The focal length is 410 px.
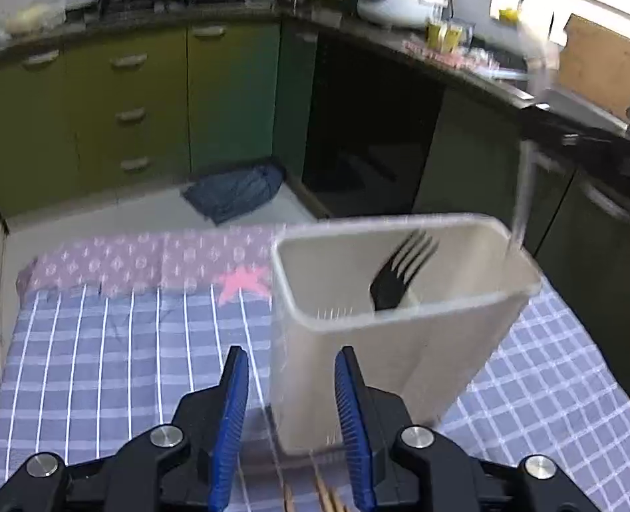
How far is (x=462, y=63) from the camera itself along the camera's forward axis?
0.974 m

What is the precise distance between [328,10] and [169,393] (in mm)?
1701

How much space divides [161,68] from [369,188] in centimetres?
90.8

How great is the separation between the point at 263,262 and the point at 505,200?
2.320 ft

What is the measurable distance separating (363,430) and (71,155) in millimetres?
1683

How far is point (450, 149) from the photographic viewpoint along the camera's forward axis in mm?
1000

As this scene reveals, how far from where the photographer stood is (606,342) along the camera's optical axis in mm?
716

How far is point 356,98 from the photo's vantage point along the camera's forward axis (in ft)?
4.141

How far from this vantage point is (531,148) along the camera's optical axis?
7.34 inches

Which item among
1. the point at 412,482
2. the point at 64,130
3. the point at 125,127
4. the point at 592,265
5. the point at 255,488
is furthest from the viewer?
the point at 125,127

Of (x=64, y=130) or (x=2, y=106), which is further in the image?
(x=64, y=130)

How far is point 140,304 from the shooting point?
1.180ft

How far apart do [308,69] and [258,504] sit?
1489 mm

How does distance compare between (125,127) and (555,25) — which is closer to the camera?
(555,25)

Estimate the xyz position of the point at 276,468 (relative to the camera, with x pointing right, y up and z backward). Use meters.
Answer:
(-0.026, -0.151, -0.262)

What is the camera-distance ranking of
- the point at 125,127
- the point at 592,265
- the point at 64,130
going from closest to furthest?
the point at 592,265 < the point at 64,130 < the point at 125,127

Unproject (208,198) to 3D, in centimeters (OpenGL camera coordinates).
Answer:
(-46.5, 25.2, -174.4)

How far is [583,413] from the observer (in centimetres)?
31.4

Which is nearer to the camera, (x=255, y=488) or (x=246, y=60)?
(x=255, y=488)

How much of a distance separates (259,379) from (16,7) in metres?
1.945

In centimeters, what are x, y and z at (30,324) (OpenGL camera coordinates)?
(-27.0, -6.5, -31.8)

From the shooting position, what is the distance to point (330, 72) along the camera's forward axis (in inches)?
52.53

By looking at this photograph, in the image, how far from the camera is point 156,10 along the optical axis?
1306 mm
